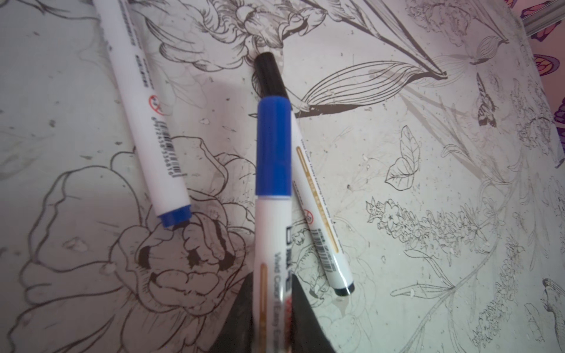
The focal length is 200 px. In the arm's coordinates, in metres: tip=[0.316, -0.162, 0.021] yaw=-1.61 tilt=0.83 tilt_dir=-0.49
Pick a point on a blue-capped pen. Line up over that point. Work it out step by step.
Blue-capped pen: pixel (274, 232)
Where the gripper would land: (261, 282)
Error right in the image ≈ -0.013 m, ignoring height (the point only appears right of the landing spot because of the viewpoint)
Error up in the image ≈ 0.024 m
Image right, in the arm's axes = (cos(yaw), sin(yaw)) = (cos(-1.61), sin(-1.61)) = (-0.039, -0.999)
Image up, in the arm's axes = (-sin(yaw), cos(yaw)) = (0.999, -0.039)
Move = error right × image right + error up × image up = -0.013 × (-0.039, -0.999) + 0.024 × (0.999, -0.039) = (0.024, 0.012) m
Goal = tip + move = (0.316, -0.162) + (0.024, 0.012) = (0.340, -0.150) m
Distance to move = √(0.024² + 0.012²) = 0.027 m
Lined up to begin with (within 0.02 m)? 0.027 ≥ 0.02, so no
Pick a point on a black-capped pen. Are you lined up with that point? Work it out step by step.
Black-capped pen: pixel (318, 214)
Where the gripper would land: (261, 282)
Error right in the image ≈ 0.030 m
Error up in the image ≈ 0.032 m
Image right, in the arm's axes = (cos(yaw), sin(yaw)) = (cos(-1.61), sin(-1.61)) = (-0.039, -0.999)
Image up, in the arm's axes = (-sin(yaw), cos(yaw)) = (0.999, -0.039)
Move = error right × image right + error up × image up = 0.030 × (-0.039, -0.999) + 0.032 × (0.999, -0.039) = (0.031, -0.031) m
Goal = tip + move = (0.316, -0.162) + (0.031, -0.031) = (0.347, -0.193) m
Distance to move = √(0.031² + (-0.031)²) = 0.044 m
Lined up (within 0.02 m)? 0.044 ≥ 0.02, so no
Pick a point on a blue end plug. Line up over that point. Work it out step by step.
Blue end plug: pixel (177, 216)
Where the gripper would land: (261, 282)
Error right in the image ≈ -0.043 m
Error up in the image ≈ 0.029 m
Image right, in the arm's axes = (cos(yaw), sin(yaw)) = (cos(-1.61), sin(-1.61)) = (-0.039, -0.999)
Image up, in the arm's axes = (-sin(yaw), cos(yaw)) = (0.999, -0.039)
Move = error right × image right + error up × image up = -0.043 × (-0.039, -0.999) + 0.029 × (0.999, -0.039) = (0.031, 0.042) m
Goal = tip + move = (0.316, -0.162) + (0.031, 0.042) = (0.347, -0.120) m
Distance to move = √(0.031² + 0.042²) = 0.052 m
Lined up to begin with (within 0.02 m)? 0.052 ≥ 0.02, so no
